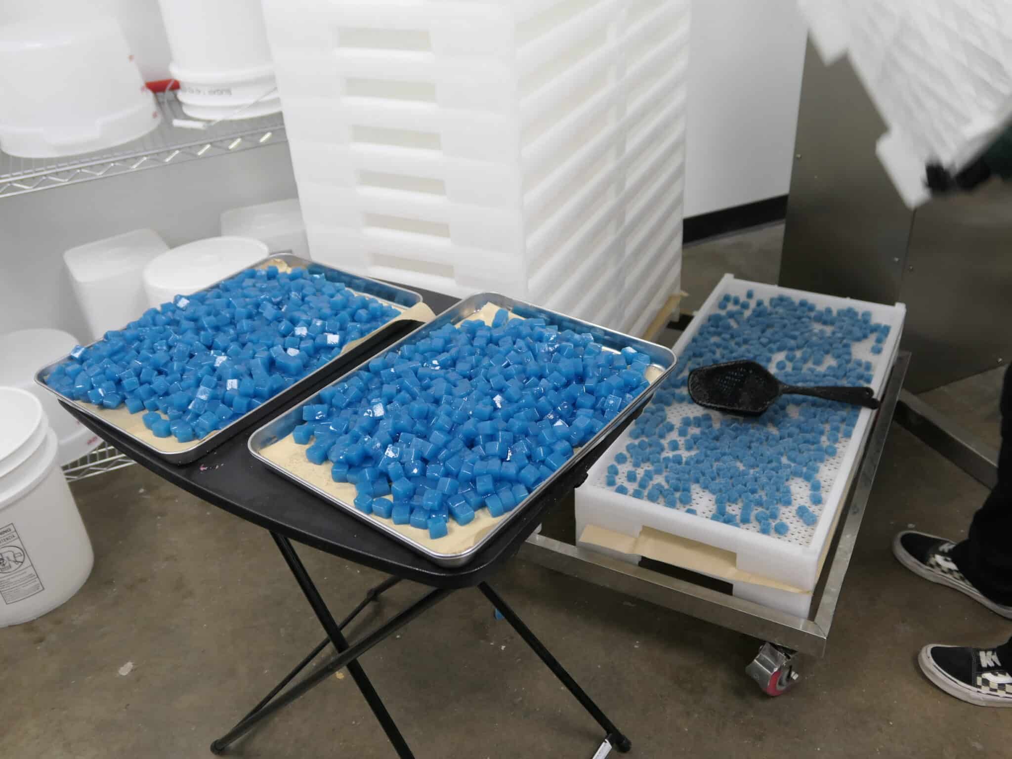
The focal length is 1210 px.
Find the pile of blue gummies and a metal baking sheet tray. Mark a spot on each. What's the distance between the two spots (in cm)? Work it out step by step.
Pile of blue gummies: at (466, 418), depth: about 176.5 cm
Metal baking sheet tray: at (491, 526), depth: about 162.3 cm
Offset across the image: about 14.6 cm
Depth offset = 176.5 - 162.3 = 14.2 cm
Total distance = sqrt(offset across the image^2 + depth offset^2) = sqrt(14.6^2 + 14.2^2) = 20.4 cm
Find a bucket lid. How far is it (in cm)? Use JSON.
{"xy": [202, 263], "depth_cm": 279.4}
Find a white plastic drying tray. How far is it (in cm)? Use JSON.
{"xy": [746, 538], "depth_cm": 220.2}
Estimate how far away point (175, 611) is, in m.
2.610
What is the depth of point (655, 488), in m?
2.358
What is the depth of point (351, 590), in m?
2.628
